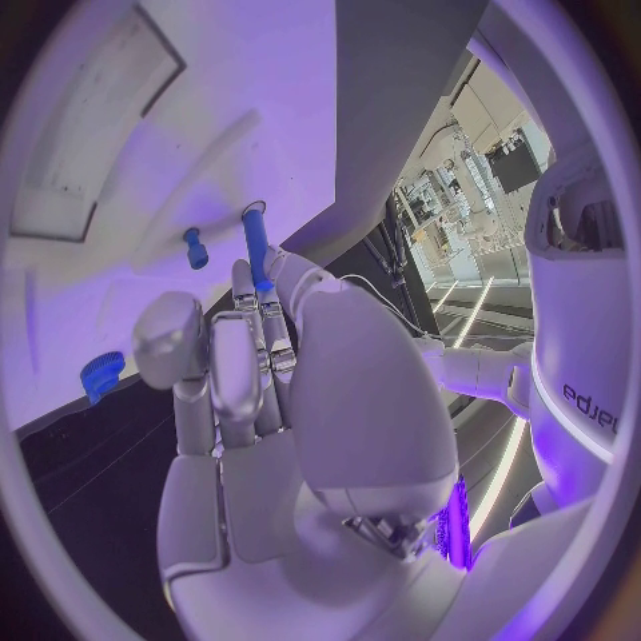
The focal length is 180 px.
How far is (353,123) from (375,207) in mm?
305

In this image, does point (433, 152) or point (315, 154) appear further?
point (433, 152)

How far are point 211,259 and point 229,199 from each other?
6.0cm

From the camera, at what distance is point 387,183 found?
0.281 meters

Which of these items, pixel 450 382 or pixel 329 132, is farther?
pixel 450 382

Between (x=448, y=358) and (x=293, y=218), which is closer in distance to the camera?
(x=293, y=218)

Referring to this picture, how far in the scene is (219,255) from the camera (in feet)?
0.497

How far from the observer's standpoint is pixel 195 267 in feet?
0.335

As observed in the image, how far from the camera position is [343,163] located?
0.157m

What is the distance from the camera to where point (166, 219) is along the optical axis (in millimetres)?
80

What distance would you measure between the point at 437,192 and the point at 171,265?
362.6 centimetres

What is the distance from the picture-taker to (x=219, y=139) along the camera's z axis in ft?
0.217

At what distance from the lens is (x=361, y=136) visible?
0.132 m

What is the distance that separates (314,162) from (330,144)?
18 mm

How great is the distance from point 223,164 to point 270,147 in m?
0.032

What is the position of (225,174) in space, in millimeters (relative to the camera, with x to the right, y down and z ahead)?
(-53, -69, 87)

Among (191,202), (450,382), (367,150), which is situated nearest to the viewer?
(191,202)

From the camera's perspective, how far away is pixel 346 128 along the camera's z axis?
114mm

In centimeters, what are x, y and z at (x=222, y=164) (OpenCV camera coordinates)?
(-5.2, -7.0, 8.0)

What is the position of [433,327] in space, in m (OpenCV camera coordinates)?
(0.924, 0.051, 1.217)

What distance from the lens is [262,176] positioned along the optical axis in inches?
4.35

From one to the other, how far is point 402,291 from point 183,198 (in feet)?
2.266

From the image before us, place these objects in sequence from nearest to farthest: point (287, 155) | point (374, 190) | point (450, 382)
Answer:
point (287, 155)
point (374, 190)
point (450, 382)
